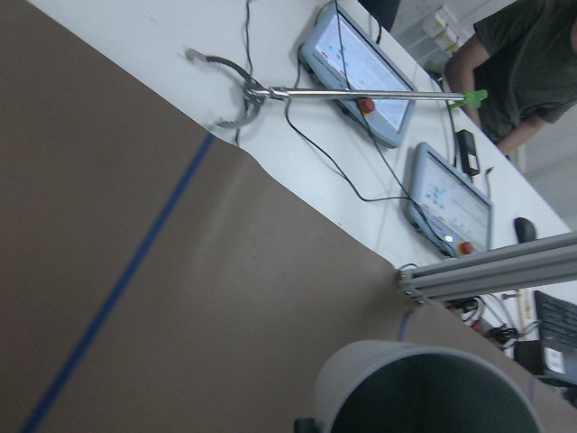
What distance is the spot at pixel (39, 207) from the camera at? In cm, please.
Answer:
It's 37.0 centimeters away.
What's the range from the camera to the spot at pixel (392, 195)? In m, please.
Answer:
Close to 0.960 meters.
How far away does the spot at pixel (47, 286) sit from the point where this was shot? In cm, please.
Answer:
It's roughly 36.5 centimeters from the lens.
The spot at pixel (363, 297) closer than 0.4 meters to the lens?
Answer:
no
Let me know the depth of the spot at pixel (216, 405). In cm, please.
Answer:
Close to 46.0 centimeters.
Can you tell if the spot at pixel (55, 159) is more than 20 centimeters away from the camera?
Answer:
yes
